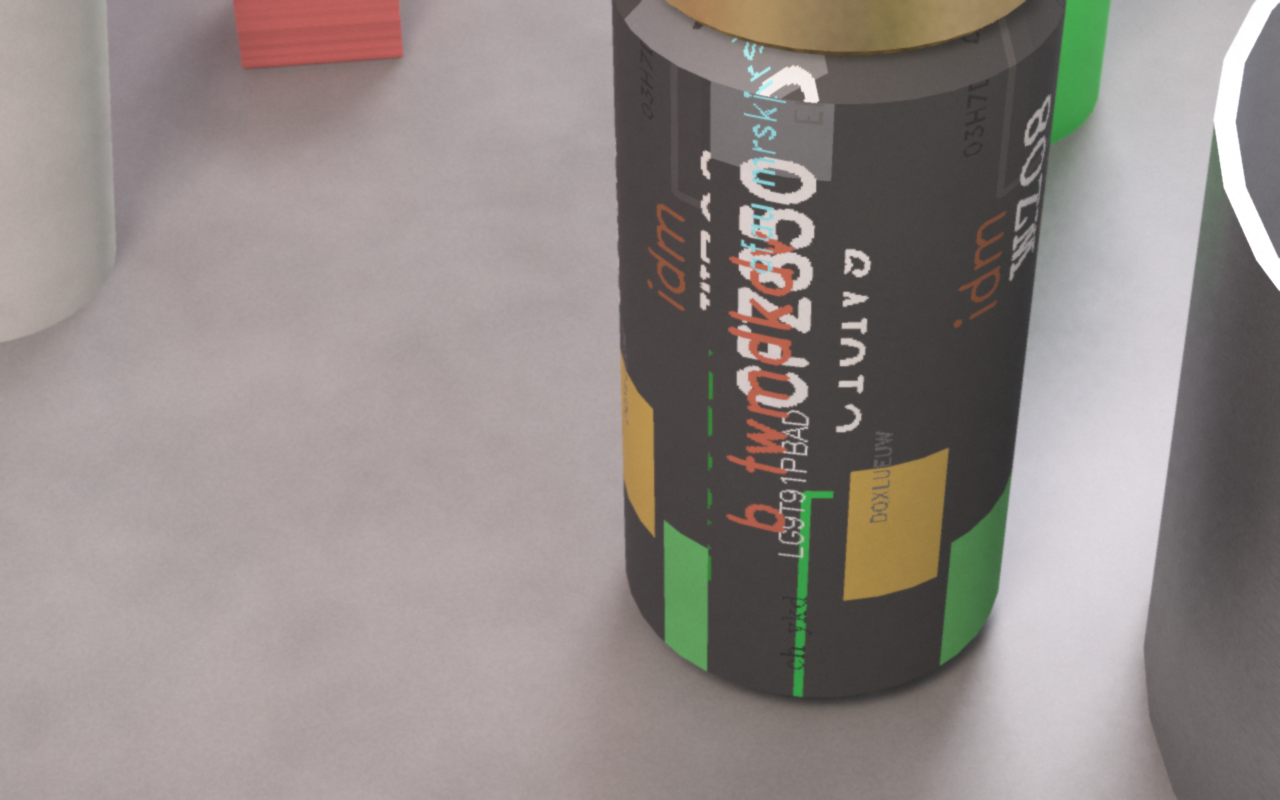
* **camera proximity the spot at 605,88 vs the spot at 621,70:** The spot at 621,70.
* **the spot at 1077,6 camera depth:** 21 in.
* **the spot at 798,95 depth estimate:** 14 in.
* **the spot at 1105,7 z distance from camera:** 22 in.
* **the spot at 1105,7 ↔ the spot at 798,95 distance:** 9 in.
